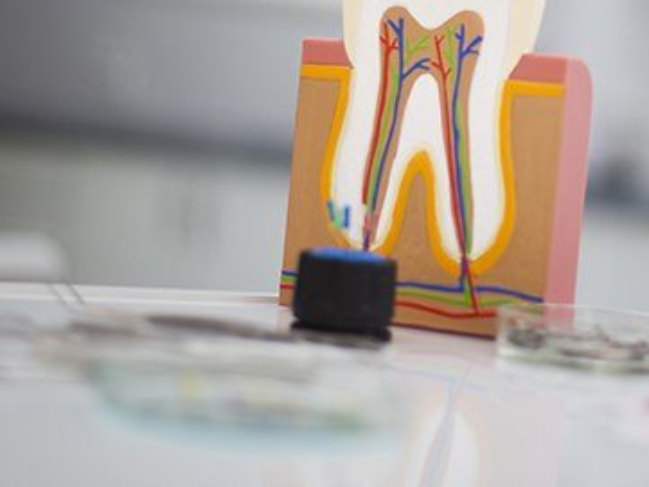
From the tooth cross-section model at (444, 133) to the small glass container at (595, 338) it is 12 cm.
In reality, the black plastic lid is 4 cm wide.
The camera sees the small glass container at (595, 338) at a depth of 95 cm.
